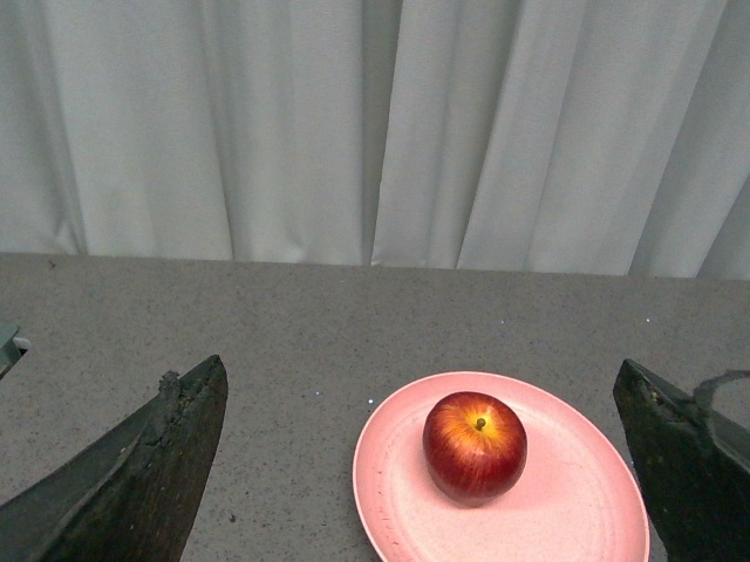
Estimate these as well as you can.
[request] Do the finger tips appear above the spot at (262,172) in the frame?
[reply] No.
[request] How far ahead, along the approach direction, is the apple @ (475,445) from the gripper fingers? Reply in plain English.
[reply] Along where the gripper points, the separation between its tips and the apple @ (475,445) is 15.7cm.
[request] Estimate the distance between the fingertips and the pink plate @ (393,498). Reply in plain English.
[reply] From the end effector fingertips to the pink plate @ (393,498) it is 30.6cm.
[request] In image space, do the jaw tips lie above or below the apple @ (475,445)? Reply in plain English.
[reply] The jaw tips appear above the apple @ (475,445) in the shot.
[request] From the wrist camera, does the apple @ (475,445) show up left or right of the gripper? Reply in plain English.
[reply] Measured against the claw, the apple @ (475,445) lies right.
